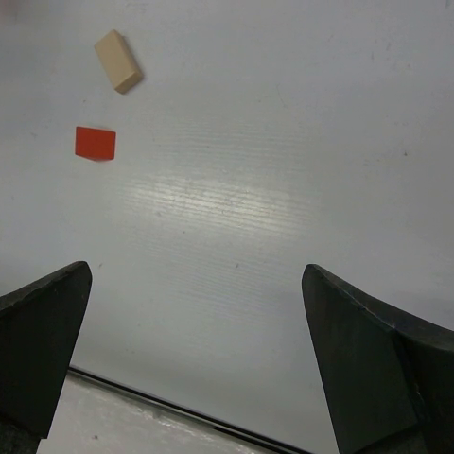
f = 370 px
the tan slab offset from gripper (L/R) (cm; use signs: + is left): +8.6
gripper lateral delta to the red wedge (cm; positive means left): +10.9
viewer distance to the tan slab (cm): 36.7
distance from camera to the red wedge (cm): 37.1
